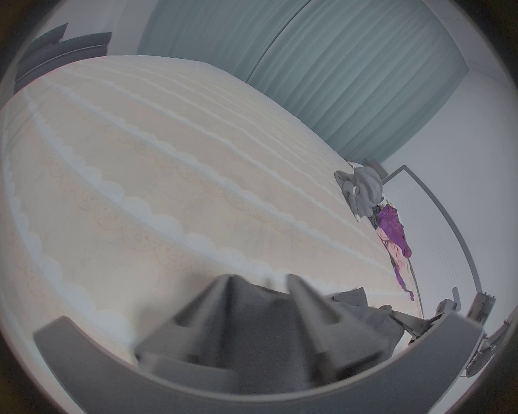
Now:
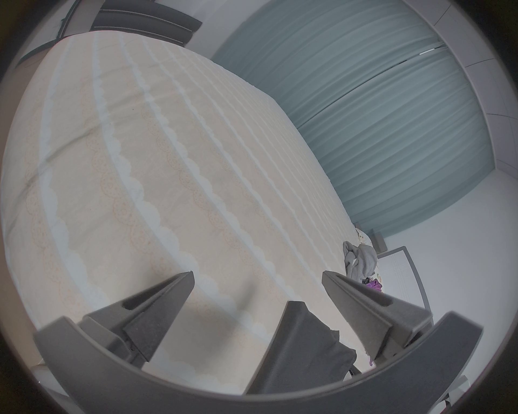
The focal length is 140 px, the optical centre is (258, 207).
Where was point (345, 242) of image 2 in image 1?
[336, 172]
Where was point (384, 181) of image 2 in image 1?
[360, 104]
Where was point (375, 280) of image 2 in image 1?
[387, 205]
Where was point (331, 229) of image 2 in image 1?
[311, 160]
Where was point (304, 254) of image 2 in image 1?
[261, 191]
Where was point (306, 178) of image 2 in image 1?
[258, 113]
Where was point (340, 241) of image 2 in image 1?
[330, 172]
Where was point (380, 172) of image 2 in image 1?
[352, 95]
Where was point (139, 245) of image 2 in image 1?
moved
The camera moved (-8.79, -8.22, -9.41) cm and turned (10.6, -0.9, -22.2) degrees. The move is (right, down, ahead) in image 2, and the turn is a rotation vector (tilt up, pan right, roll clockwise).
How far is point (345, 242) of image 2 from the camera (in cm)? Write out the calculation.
Same point in image 1: (336, 172)
Lens distortion: too large to triangulate
Depth ≈ 56.2 cm
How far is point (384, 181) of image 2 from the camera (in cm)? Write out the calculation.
Same point in image 1: (360, 104)
Lens distortion: too large to triangulate
Depth ≈ 116.9 cm
